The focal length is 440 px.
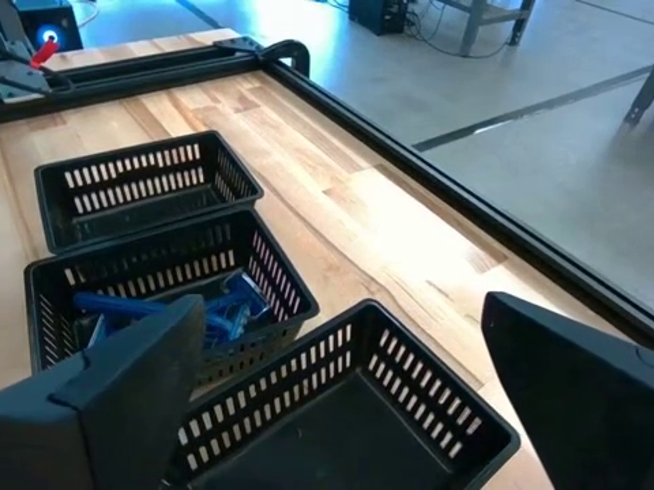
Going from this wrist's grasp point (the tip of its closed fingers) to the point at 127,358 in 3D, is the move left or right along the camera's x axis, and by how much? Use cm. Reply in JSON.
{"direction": "left", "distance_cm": 3.9}

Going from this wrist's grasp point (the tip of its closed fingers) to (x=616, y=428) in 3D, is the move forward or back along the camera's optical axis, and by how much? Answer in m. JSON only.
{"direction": "back", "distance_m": 0.040}

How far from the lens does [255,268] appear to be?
1.095ft

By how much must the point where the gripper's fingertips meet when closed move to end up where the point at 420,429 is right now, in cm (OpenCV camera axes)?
(4.8, 9.2, 15.6)

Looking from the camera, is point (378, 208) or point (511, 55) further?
point (511, 55)

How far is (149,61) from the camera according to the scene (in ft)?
1.968

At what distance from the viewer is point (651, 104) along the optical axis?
275.1 cm

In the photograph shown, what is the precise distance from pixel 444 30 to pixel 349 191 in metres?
3.399

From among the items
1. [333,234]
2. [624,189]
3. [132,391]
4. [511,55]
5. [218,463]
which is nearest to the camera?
[132,391]

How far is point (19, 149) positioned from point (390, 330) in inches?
17.20

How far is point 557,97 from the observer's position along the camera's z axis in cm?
272.5

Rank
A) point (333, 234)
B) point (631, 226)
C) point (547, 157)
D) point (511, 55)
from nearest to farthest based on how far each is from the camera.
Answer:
point (333, 234)
point (631, 226)
point (547, 157)
point (511, 55)

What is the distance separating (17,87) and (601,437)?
1.994 ft

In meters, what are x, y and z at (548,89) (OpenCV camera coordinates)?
(1.386, -0.978, 2.802)

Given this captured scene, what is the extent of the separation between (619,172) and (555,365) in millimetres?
2491

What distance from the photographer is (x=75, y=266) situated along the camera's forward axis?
11.25 inches

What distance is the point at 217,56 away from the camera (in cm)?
64.0

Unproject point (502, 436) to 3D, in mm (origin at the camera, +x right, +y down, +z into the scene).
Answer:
(87, 95, 223)

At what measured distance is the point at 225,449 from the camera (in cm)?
24.3

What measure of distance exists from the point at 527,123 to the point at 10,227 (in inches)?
101.19

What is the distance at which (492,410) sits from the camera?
0.229m

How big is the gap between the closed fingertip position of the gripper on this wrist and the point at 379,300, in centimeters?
24.1

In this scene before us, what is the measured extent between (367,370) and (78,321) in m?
0.197

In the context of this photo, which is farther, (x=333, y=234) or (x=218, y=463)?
(x=333, y=234)

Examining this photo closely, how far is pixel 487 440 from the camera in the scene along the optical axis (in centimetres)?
23.1

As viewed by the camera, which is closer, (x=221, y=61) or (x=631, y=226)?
(x=221, y=61)

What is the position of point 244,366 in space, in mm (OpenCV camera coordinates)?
(-51, 76, 275)
